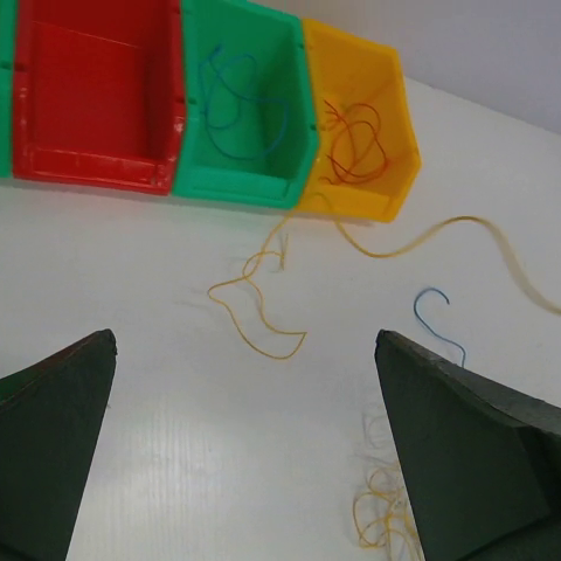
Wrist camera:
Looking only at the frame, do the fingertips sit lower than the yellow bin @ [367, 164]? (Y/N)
Y.
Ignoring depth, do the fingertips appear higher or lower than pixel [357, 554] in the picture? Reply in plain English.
In the picture, the fingertips appear higher than pixel [357, 554].
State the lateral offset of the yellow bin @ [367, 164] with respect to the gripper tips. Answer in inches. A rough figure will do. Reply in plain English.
The lateral offset of the yellow bin @ [367, 164] from the gripper fingertips is 5 in to the right.
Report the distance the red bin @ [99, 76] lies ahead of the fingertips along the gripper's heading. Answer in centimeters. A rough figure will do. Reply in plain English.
Moving straight along its axis, the tool tip reaches the level of the red bin @ [99, 76] after 33 cm.
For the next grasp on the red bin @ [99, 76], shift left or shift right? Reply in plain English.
To line up with the red bin @ [99, 76], the gripper must shift left.
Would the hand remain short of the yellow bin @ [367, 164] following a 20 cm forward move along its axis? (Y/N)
Y
